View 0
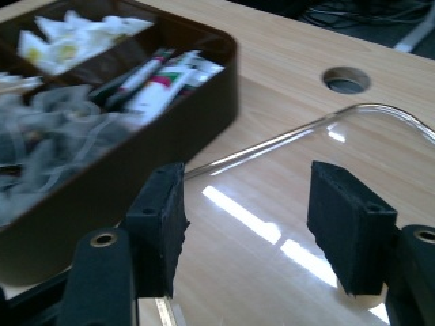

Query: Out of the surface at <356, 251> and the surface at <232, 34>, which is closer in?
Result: The surface at <356, 251>.
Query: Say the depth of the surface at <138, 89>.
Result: About 25.3 cm.
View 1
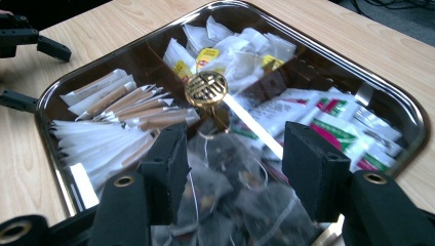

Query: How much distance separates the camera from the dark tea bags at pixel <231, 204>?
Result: About 14.8 cm.
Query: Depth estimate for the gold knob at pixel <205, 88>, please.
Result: About 16.7 cm.
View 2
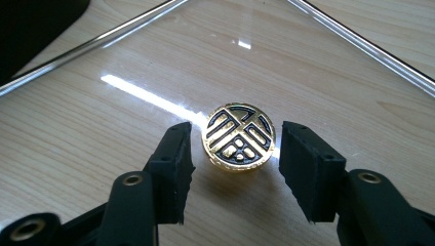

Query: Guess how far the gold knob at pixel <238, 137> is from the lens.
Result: About 9.2 cm.
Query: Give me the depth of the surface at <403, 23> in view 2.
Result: About 17.4 cm.
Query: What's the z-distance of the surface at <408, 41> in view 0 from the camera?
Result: About 148.2 cm.
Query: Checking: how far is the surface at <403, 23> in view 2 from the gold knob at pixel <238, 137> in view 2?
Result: About 18.0 cm.
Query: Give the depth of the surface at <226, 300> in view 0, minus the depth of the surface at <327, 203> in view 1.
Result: 11.0 cm.
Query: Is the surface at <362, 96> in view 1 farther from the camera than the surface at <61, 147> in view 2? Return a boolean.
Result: True
